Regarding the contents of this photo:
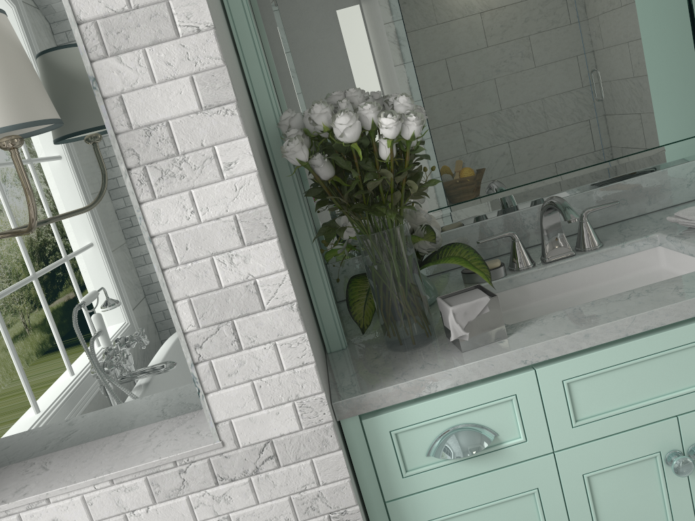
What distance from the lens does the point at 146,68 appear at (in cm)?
109

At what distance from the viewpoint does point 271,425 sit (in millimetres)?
1231

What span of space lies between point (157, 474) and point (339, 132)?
0.80 metres

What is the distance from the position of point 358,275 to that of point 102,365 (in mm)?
704

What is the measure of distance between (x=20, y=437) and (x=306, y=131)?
38.1 inches

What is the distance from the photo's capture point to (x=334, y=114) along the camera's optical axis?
51.2 inches

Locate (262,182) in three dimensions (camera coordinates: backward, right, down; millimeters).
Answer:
(-1154, -163, -102)

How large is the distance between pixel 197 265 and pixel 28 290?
1.47 feet

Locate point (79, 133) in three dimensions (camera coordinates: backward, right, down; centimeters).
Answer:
(-128, -57, -22)

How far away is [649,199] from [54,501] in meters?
1.92

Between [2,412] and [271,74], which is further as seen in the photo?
[271,74]

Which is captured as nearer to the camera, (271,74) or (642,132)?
(271,74)

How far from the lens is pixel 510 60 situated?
1.93m

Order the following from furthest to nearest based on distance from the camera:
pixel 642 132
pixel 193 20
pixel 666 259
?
pixel 642 132 → pixel 666 259 → pixel 193 20

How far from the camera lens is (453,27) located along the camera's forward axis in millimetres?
1896

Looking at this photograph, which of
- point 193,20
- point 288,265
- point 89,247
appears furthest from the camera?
point 89,247

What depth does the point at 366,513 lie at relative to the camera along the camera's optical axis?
146cm

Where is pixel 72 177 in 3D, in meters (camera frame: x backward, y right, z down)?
(-1.29, -0.59, -0.12)

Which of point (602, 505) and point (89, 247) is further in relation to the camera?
point (602, 505)

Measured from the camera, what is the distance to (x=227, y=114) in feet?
3.66

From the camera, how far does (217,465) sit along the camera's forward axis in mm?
1237

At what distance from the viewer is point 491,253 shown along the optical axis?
2020 millimetres

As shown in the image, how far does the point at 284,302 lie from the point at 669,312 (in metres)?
0.85
